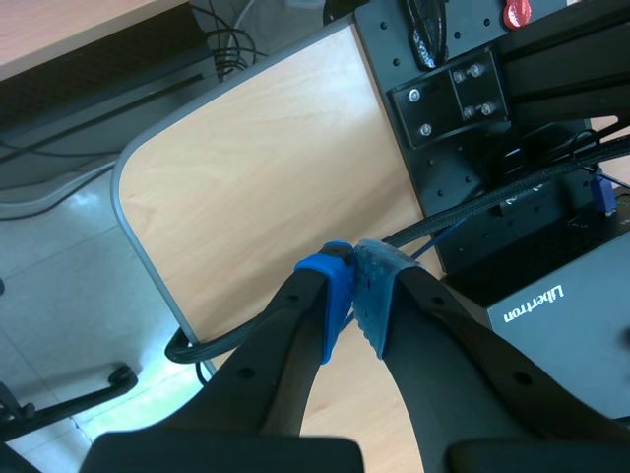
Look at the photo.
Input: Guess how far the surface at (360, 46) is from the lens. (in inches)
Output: Its depth is about 12.7 inches.
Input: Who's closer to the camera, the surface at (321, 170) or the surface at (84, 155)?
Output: Closer: the surface at (321, 170)
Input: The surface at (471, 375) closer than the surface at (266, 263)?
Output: Yes.
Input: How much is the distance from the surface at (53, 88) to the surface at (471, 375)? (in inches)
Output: The distance is about 21.3 inches.
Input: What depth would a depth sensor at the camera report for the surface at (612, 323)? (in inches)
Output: It's roughly 13.5 inches from the lens.
